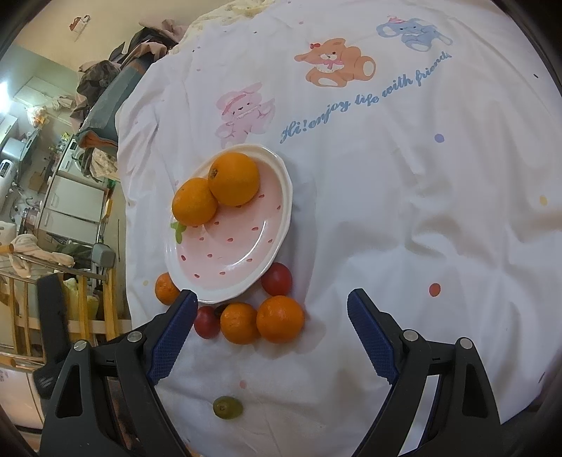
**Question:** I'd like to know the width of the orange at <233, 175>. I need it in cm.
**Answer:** Roughly 5.8cm.

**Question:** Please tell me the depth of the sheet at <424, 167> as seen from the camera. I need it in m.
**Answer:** Roughly 0.155m.

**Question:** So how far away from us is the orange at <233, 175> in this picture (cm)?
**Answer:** Roughly 22.2cm.

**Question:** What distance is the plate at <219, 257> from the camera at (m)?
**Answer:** Roughly 0.259m.

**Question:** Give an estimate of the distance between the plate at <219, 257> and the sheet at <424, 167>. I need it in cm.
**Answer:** Roughly 24.5cm.

